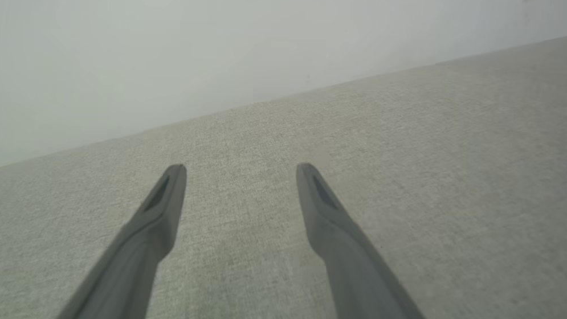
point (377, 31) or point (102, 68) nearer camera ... Point (102, 68).
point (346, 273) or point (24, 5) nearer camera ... Point (346, 273).
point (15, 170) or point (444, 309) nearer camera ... Point (444, 309).
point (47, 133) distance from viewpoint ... 43.5 centimeters.
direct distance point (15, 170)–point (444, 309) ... 37.7 centimeters.
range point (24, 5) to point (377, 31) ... 56.4 centimeters.
